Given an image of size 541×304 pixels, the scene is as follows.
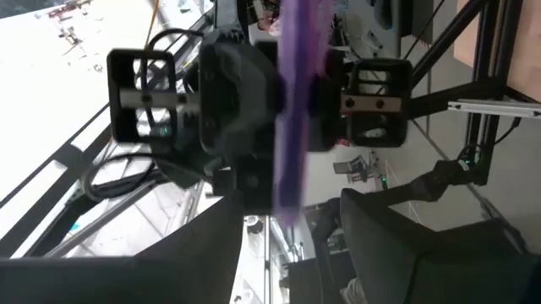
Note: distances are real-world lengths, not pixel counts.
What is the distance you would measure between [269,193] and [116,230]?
120.07 inches

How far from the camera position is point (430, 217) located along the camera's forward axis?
3634 millimetres

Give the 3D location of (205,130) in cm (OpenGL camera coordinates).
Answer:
(-3.4, 1.3, -14.8)

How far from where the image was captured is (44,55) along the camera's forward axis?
83.67 inches

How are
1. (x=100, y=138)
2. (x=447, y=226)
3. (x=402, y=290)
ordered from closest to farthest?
(x=402, y=290) → (x=100, y=138) → (x=447, y=226)

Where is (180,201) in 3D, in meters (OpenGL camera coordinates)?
(-1.095, -0.592, -3.424)

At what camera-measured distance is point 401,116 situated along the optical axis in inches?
7.00

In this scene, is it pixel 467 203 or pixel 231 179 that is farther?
pixel 467 203

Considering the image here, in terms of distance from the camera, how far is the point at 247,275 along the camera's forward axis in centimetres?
406.4

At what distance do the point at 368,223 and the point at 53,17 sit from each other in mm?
3029

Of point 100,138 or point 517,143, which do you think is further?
point 517,143

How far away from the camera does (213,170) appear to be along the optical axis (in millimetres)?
190

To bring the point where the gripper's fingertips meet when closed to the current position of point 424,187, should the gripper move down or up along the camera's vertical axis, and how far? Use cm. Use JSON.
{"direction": "down", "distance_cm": 6.7}

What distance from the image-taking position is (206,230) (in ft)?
0.229

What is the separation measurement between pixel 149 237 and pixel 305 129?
3338 mm

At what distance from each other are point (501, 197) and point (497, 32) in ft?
6.911

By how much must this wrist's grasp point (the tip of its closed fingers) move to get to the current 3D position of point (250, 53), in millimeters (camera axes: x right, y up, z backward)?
(-18, 61, -7)

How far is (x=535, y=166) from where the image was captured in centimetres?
165.3

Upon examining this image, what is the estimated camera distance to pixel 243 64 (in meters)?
0.109

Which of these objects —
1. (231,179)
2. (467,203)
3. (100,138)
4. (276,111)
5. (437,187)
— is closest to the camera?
(276,111)

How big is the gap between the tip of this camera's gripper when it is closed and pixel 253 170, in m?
0.084

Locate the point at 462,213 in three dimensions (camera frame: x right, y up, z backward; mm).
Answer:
(1958, -594, -2726)

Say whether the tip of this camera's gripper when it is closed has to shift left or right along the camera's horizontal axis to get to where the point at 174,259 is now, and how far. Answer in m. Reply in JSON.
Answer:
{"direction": "left", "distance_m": 0.029}

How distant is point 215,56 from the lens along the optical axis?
0.141m

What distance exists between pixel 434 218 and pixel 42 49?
446.6cm

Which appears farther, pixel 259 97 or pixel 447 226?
pixel 447 226

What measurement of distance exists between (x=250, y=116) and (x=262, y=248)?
467.8cm
